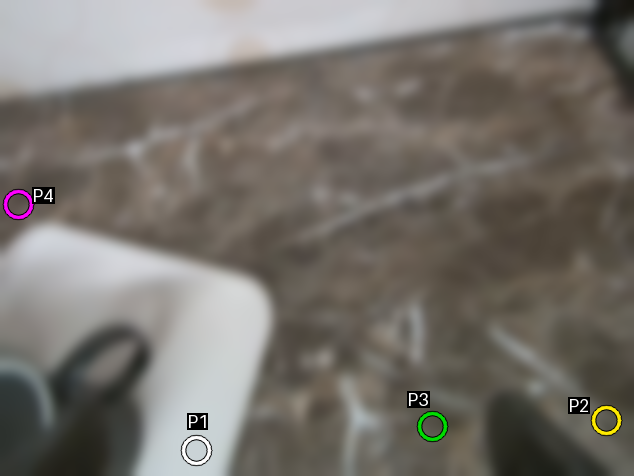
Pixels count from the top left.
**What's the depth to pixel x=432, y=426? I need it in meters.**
0.283 m

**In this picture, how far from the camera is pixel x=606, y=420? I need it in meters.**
0.274 m

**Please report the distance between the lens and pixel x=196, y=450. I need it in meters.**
0.289 m

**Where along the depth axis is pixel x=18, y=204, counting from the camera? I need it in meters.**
0.401 m

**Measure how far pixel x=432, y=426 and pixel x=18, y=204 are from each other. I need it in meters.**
0.438 m

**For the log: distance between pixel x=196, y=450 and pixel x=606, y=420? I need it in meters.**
0.273 m

